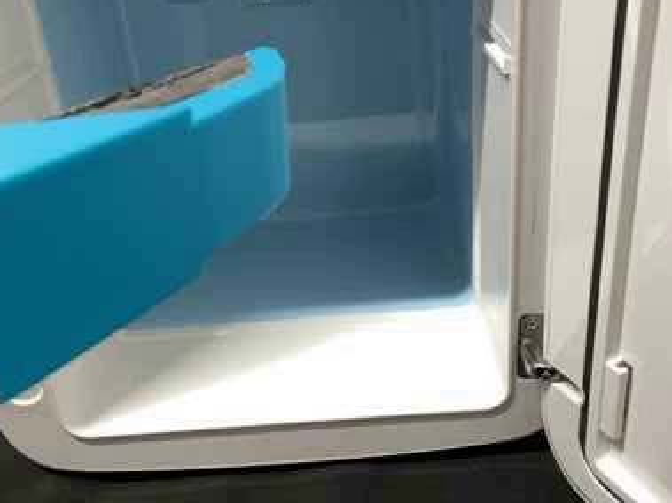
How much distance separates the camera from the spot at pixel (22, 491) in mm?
385 mm, roughly.
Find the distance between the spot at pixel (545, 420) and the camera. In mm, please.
Looks like 351 mm.
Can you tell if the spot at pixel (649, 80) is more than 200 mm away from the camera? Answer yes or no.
Yes.
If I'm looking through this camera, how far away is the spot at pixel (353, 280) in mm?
The depth is 463 mm.
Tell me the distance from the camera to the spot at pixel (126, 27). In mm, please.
I'd say 466 mm.
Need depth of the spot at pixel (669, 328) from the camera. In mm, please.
It's roughly 270 mm from the lens.
